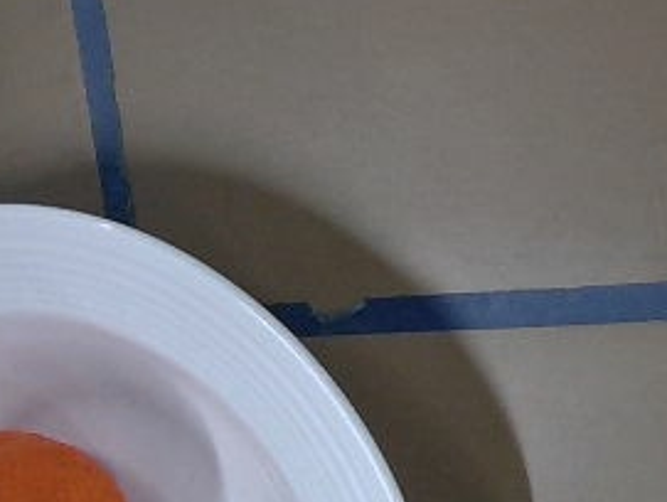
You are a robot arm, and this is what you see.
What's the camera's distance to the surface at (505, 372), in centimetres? About 29.5 centimetres
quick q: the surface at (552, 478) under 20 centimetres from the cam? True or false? False
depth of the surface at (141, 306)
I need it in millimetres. About 301 millimetres
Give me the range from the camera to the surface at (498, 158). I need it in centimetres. About 28.3 centimetres
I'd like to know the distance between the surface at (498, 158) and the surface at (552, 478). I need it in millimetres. About 85 millimetres
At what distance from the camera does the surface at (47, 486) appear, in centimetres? About 31.8 centimetres
